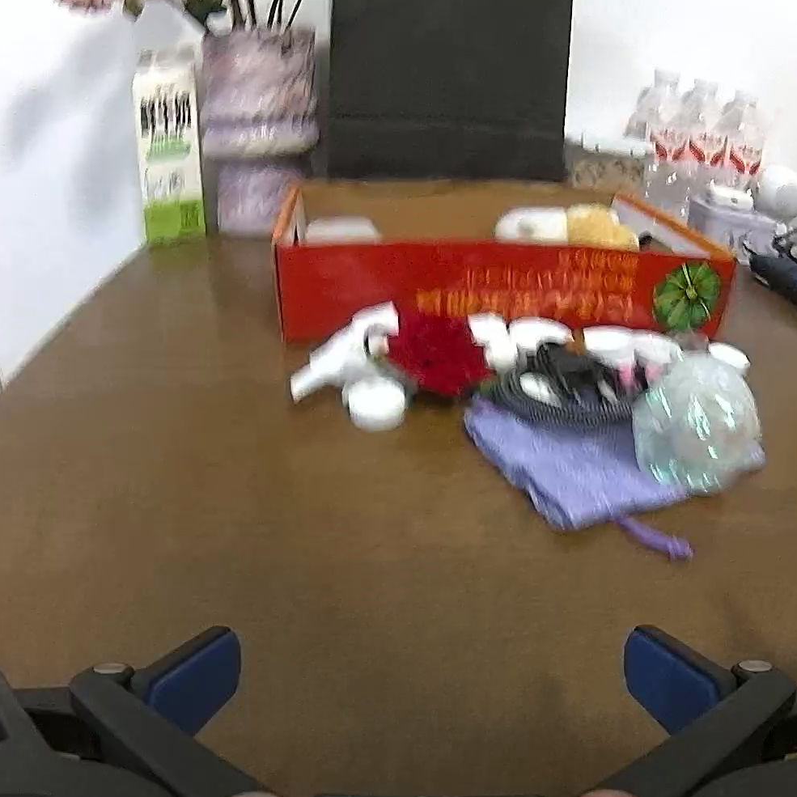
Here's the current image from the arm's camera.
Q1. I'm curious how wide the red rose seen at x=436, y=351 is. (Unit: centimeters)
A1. 5.3

